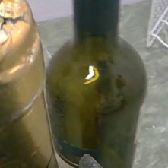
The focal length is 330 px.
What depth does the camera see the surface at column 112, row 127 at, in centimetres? 23
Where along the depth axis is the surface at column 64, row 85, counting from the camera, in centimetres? 22
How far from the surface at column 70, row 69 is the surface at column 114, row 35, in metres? 0.04
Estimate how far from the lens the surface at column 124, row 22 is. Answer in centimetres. 61
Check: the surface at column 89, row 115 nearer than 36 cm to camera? yes
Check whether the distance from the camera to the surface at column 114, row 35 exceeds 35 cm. no
